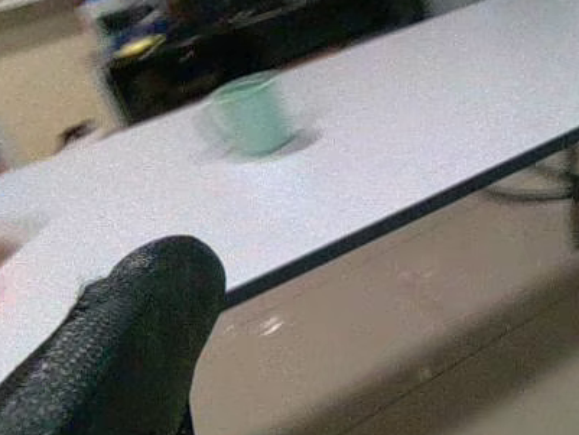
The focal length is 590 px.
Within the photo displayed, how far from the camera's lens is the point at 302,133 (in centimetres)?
71.5

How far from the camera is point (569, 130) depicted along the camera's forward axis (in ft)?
1.62

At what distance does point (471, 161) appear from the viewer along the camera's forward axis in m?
0.50

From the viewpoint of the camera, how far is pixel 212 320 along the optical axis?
9.9 centimetres

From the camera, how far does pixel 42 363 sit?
6.6cm

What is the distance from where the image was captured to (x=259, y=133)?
68.2cm

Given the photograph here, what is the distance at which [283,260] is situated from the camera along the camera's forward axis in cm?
44.2

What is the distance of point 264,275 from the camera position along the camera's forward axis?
43.5cm

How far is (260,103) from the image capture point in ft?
2.19
